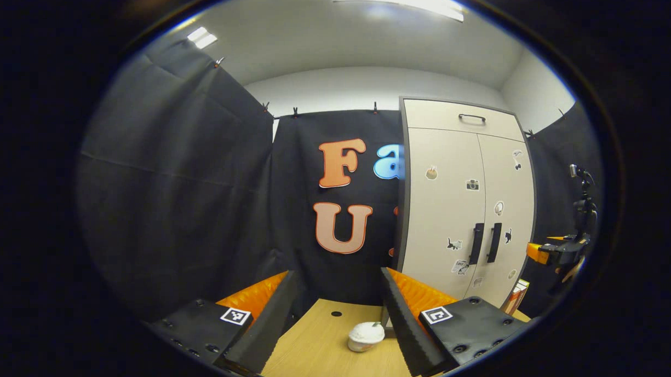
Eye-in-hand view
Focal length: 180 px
The estimated depth of the surface at (412, 266) from the camera is 444 mm.
The surface at (280, 220) lies at roughly 1039 mm from the camera.
The camera is separated from the surface at (210, 167) by 595 mm.
The distance separating the surface at (280, 220) and the surface at (339, 293) is roughly 654 mm.
Of the surface at (331, 273) and the surface at (314, 308), the one farther from the camera is the surface at (331, 273).
The distance between the lens and the surface at (339, 293) is 933 mm.
